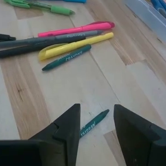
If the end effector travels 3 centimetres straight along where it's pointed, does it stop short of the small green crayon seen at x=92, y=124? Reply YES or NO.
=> YES.
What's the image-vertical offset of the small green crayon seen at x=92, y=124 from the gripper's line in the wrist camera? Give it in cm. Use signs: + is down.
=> 5.2
